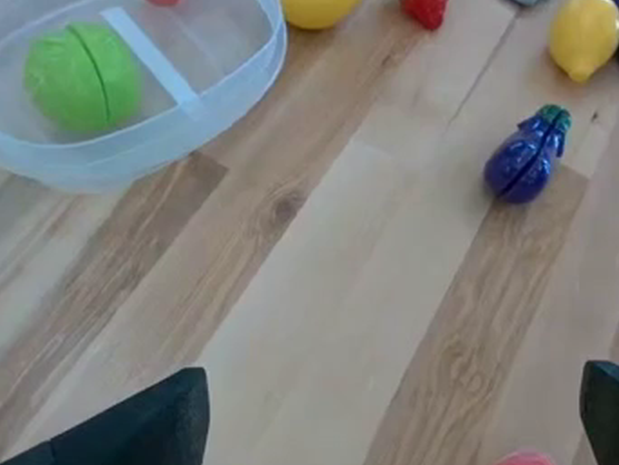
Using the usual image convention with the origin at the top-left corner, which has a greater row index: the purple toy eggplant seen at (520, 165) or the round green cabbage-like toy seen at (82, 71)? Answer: The purple toy eggplant
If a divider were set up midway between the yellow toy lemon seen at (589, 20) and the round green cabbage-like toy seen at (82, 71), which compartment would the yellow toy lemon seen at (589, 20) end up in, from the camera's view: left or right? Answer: Right
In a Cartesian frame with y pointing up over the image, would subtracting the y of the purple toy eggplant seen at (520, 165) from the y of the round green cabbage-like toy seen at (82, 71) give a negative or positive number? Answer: Positive
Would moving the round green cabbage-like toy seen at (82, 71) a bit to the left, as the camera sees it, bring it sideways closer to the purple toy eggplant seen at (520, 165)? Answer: No
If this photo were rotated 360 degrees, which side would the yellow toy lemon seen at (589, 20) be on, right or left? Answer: Right
